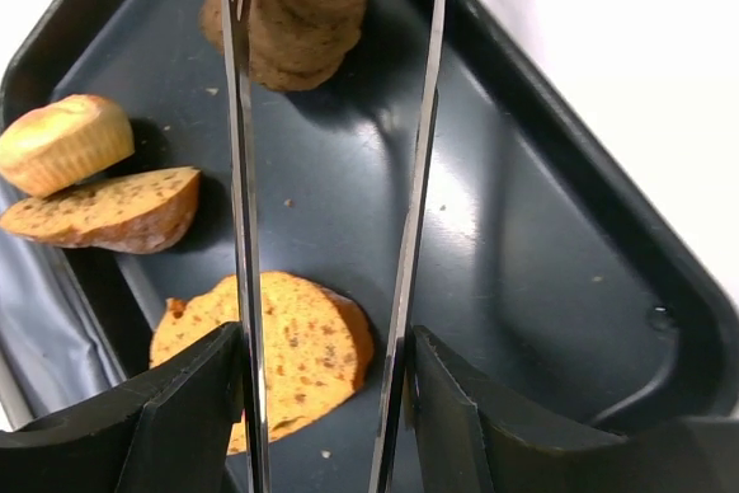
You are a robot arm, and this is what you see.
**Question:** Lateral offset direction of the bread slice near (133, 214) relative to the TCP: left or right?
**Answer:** Easy: left.

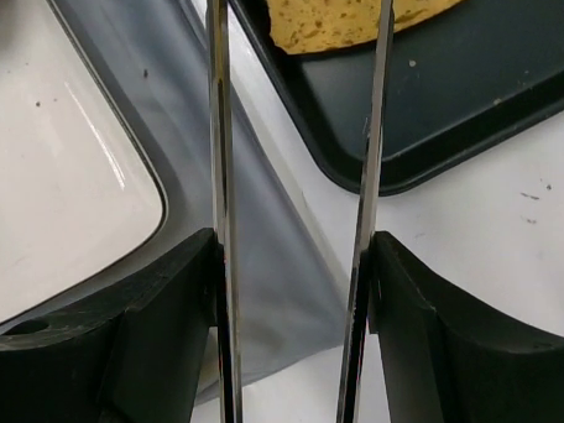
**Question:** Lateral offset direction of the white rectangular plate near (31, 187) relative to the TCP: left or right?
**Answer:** Easy: left.

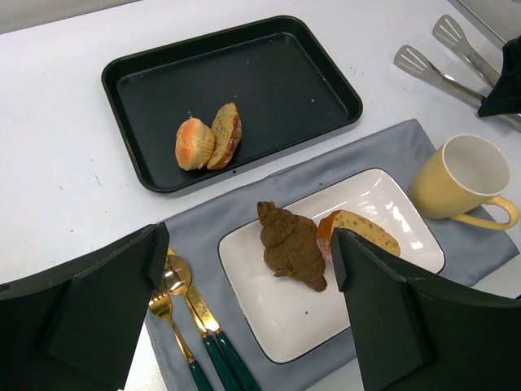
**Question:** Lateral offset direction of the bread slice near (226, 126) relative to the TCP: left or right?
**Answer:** Easy: left.

